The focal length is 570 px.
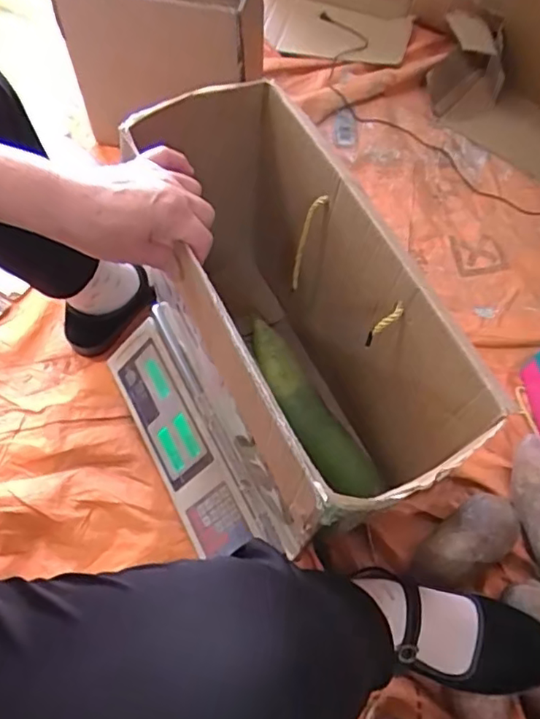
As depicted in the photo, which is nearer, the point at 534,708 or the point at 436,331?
the point at 436,331

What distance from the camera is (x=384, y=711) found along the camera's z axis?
61.6 cm

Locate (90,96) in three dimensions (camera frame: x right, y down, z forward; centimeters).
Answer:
(-27.5, -40.2, 87.6)

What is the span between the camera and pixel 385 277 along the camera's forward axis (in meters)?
0.46

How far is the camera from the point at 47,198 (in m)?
0.37

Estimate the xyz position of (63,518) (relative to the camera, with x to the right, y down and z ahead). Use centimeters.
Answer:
(-24.2, 18.6, 67.0)

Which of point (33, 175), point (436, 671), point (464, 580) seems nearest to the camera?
point (33, 175)

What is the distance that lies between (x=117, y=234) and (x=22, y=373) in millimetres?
458

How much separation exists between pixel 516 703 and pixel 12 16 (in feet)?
4.58

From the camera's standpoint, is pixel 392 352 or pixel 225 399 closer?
pixel 392 352

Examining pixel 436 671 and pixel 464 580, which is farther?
pixel 464 580

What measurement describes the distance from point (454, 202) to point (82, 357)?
638 millimetres

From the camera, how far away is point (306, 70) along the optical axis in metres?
1.10

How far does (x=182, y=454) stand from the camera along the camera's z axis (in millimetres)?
691

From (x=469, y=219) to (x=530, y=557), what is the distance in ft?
1.75

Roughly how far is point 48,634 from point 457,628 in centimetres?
43.1

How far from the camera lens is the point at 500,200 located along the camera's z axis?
0.96m

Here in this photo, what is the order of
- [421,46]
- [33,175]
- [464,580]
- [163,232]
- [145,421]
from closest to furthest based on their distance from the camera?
[33,175], [163,232], [464,580], [145,421], [421,46]

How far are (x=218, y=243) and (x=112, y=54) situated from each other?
15.49 inches

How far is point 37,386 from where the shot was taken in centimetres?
76.7

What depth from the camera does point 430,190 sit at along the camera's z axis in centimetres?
97.9

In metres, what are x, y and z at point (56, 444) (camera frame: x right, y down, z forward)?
(-0.266, 0.106, 0.714)

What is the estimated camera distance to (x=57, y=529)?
668 mm
